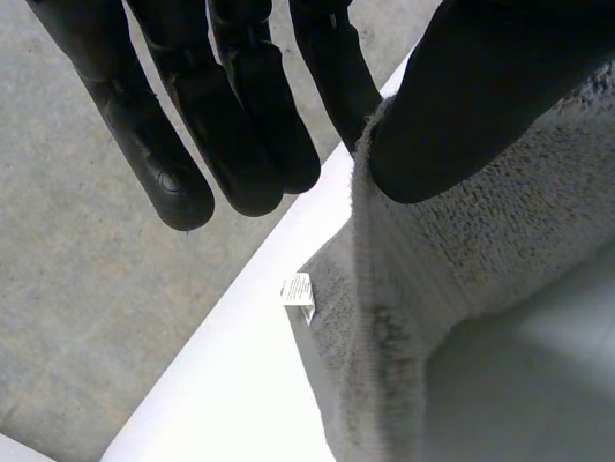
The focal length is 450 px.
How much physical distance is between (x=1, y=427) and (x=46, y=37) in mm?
523

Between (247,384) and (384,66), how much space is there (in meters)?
0.552

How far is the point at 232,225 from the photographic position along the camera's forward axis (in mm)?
681

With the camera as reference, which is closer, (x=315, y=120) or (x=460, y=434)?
(x=460, y=434)

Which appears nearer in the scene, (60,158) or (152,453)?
(152,453)

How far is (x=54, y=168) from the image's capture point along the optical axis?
59.5cm

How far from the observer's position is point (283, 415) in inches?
13.23

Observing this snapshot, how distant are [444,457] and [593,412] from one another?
65 mm

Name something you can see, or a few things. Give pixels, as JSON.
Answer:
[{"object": "grey towel", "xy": [486, 245]}, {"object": "white tag", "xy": [298, 290]}]

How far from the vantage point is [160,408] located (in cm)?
56.8

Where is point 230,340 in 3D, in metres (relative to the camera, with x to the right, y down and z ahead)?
(-0.090, 0.127, 0.529)

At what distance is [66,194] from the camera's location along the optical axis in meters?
0.603

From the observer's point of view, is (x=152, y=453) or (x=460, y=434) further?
(x=152, y=453)

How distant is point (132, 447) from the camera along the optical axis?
22.01 inches

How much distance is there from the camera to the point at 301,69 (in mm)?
693

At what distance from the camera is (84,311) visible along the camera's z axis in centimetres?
62.6

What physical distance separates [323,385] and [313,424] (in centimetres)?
2.8

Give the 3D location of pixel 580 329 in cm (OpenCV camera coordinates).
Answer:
(11.9, 4.3, 19.9)
